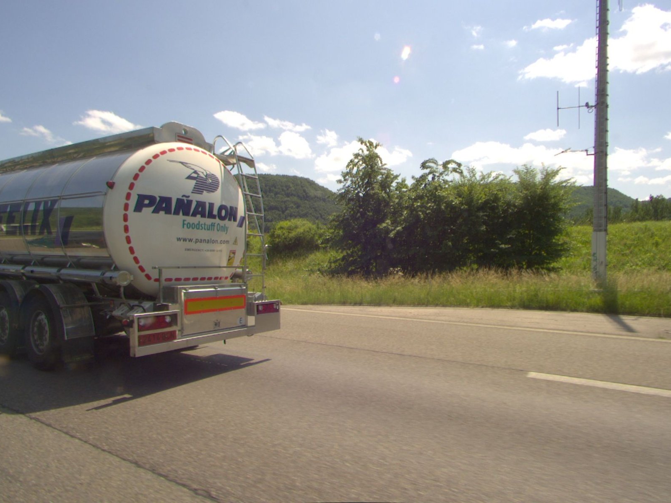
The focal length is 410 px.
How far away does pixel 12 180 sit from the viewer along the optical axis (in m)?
7.42

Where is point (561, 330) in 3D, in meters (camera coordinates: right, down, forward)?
(5.35, 1.81, 9.46)

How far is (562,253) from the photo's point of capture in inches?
792

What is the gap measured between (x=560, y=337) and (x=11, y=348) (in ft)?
32.6

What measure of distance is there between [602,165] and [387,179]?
10.1 metres

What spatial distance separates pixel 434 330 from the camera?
30.5 ft

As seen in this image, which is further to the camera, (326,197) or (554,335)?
(326,197)

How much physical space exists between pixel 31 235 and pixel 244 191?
130 inches

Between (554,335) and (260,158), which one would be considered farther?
(554,335)

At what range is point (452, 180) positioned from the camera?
74.1 feet

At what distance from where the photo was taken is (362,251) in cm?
2440

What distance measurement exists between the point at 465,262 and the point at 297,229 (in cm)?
1956

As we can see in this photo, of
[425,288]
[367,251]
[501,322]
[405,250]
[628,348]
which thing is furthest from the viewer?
[367,251]

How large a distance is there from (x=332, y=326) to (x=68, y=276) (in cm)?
557

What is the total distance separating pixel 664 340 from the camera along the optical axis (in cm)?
831

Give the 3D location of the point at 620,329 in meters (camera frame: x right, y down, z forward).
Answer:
(7.11, 1.86, 9.93)

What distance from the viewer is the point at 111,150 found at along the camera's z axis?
6.24 m

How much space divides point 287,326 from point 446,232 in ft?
50.9

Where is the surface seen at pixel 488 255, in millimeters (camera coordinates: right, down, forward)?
(7930, 185, 20974)

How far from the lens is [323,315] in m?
12.1

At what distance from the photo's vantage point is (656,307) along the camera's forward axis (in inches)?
514

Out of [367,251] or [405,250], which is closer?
[405,250]

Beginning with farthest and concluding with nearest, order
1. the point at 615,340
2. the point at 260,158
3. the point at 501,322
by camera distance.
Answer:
the point at 501,322 > the point at 615,340 > the point at 260,158
